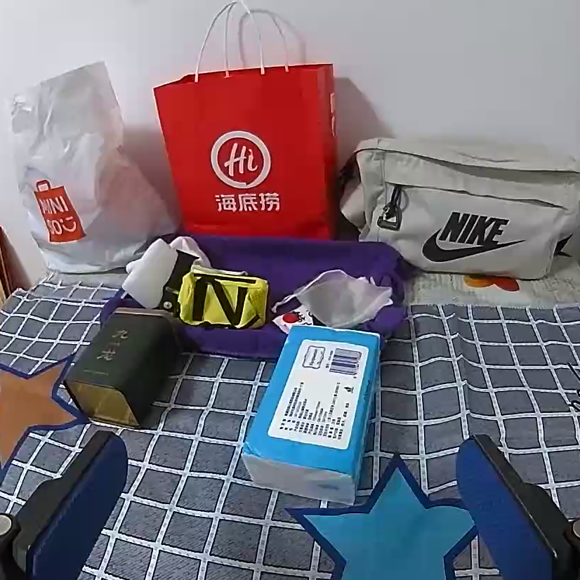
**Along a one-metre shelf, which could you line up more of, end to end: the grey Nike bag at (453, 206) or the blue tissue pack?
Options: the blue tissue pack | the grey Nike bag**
the blue tissue pack

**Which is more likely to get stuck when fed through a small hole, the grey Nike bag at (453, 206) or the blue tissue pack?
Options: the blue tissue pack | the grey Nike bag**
the grey Nike bag

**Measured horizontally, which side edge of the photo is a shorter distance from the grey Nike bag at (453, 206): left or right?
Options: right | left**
right

